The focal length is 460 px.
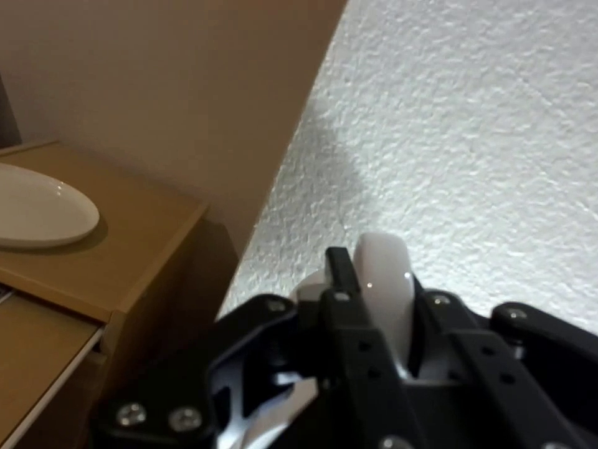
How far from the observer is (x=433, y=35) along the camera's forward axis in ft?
0.803

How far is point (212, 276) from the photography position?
1027 mm

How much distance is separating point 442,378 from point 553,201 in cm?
19.8

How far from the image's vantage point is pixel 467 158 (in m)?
0.262

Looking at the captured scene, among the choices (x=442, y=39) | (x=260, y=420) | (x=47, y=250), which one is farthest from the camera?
(x=47, y=250)

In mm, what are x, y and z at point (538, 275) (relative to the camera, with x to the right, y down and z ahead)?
(142, 30, 276)

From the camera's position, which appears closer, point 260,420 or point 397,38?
point 260,420

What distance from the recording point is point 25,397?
1.366 feet

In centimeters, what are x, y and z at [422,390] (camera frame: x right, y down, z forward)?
(2.5, 3.4, 9.5)

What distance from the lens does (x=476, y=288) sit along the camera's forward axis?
283 mm

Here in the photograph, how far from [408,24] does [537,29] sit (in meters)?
0.066

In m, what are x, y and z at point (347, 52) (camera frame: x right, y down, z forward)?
(0.026, -0.093, 0.250)

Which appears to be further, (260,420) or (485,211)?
(485,211)

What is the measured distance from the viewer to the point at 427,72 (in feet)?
0.821

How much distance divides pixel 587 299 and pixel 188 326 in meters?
0.919

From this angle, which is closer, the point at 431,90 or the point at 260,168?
the point at 431,90

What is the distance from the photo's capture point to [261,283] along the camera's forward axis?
29.4 centimetres

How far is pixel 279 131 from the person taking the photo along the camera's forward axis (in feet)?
3.058

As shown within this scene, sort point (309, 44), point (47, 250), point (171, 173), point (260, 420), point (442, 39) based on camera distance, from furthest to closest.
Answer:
point (171, 173) → point (309, 44) → point (47, 250) → point (442, 39) → point (260, 420)

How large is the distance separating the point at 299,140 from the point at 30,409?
356mm

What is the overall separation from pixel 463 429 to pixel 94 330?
1.735 feet

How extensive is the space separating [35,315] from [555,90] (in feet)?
1.794

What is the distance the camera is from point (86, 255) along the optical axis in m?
0.627
